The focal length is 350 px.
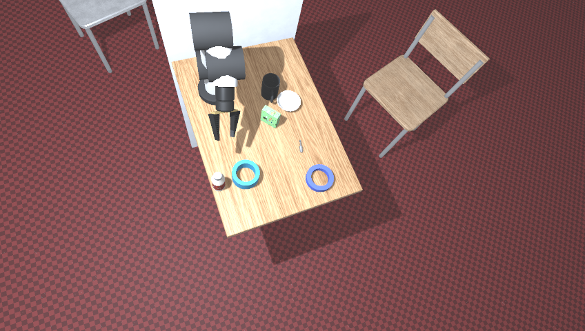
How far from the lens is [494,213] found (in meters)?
2.543

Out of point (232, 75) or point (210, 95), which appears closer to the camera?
point (232, 75)

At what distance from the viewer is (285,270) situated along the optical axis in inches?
85.47

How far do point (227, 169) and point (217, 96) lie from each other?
0.341 meters

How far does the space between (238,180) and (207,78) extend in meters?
0.409

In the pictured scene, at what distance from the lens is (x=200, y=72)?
130.3cm

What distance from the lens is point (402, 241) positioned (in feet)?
7.739

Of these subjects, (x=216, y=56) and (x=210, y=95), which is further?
(x=210, y=95)

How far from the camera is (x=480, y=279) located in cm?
234.2

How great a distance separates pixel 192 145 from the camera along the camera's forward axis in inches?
92.21

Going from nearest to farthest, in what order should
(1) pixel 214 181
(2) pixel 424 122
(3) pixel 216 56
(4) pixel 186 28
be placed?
1. (3) pixel 216 56
2. (1) pixel 214 181
3. (4) pixel 186 28
4. (2) pixel 424 122

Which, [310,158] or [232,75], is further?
[310,158]

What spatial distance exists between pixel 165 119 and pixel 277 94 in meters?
1.192

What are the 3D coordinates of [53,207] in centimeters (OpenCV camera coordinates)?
(-143.6, 25.1, 210.1)

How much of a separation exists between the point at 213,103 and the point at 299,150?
41.6 cm

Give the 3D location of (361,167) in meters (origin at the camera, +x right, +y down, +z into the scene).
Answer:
(0.499, 0.017, 2.515)

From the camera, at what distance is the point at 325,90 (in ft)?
8.905

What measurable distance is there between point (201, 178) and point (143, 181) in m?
0.361

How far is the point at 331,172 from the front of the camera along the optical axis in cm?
143.7

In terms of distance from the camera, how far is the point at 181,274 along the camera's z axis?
2072mm

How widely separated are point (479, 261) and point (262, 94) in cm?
191.2

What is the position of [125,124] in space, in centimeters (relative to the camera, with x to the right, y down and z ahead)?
(-112.6, -27.7, 236.4)

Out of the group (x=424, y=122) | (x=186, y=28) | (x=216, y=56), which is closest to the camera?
(x=216, y=56)
